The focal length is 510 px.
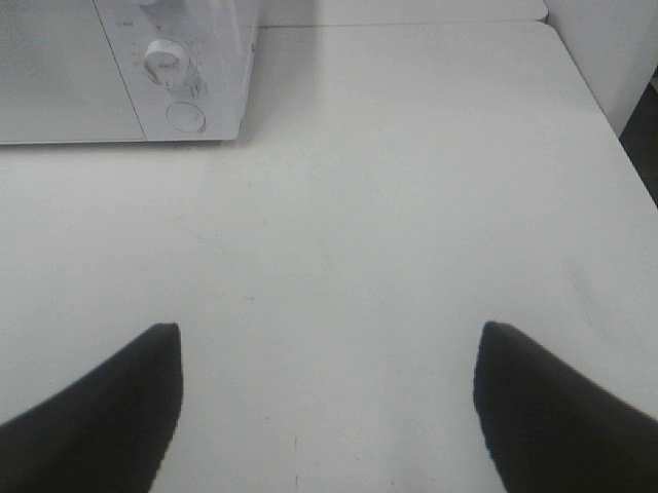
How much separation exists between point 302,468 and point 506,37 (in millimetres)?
572

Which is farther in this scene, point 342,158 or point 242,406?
point 342,158

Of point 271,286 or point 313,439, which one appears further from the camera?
point 271,286

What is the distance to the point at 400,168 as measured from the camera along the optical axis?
1.685 feet

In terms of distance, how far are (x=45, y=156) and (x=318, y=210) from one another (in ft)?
0.964

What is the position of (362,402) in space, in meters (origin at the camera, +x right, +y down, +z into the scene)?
(0.024, 0.124, 0.363)

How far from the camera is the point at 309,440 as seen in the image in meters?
0.348

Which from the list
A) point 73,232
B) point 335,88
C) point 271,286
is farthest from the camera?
point 335,88

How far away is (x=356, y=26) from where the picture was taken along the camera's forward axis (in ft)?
2.252

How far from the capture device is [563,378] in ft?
0.301

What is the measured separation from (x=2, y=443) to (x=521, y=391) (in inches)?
3.39

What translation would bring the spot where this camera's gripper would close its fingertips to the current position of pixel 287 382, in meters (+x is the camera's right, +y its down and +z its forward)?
(-0.030, 0.082, 0.254)

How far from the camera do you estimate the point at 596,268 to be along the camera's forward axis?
0.432 meters

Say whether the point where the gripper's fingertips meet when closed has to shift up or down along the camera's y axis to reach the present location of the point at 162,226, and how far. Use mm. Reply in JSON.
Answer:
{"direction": "up", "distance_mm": 31}

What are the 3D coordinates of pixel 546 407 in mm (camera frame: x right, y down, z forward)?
(37, 31, 89)

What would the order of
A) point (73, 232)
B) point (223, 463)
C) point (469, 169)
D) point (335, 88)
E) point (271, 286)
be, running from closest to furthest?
1. point (223, 463)
2. point (271, 286)
3. point (73, 232)
4. point (469, 169)
5. point (335, 88)

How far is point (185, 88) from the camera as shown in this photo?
0.473m

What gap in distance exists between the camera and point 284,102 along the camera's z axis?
1.926 feet

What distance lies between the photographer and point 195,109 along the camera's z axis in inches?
19.34

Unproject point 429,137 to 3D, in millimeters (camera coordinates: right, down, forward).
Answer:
(106, -94, 543)

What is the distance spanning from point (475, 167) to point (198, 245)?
278 mm

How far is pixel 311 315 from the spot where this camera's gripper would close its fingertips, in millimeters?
291

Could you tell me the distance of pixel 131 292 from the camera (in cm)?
42.7

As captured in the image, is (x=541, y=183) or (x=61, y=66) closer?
(x=61, y=66)

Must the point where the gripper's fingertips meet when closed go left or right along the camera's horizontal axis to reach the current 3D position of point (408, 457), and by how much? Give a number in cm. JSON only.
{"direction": "right", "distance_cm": 5.2}

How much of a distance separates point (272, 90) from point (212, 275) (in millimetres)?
261

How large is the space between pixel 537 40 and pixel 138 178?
0.512 metres
